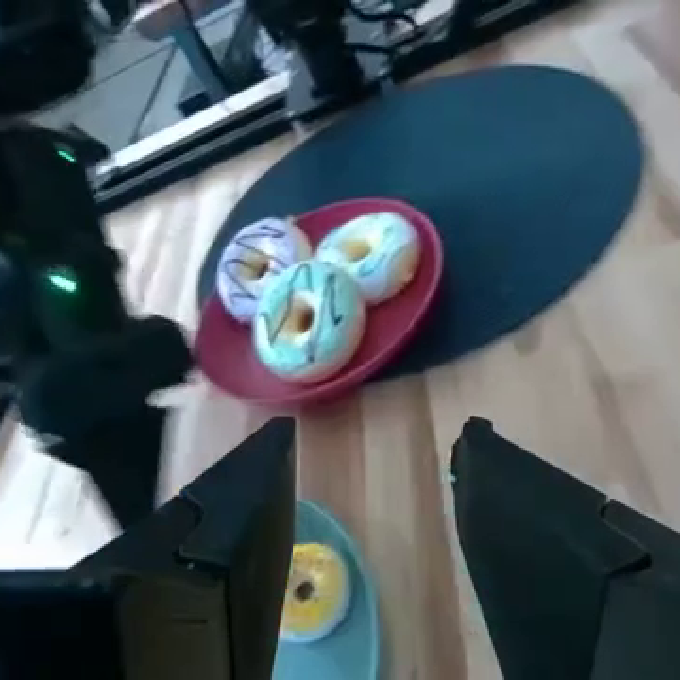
(1) Determine the vector, in cm, from the camera's origin to the tiny yellow donut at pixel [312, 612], with components along x right, y down, z forward.
Solution: (-0.7, 13.0, 29.7)
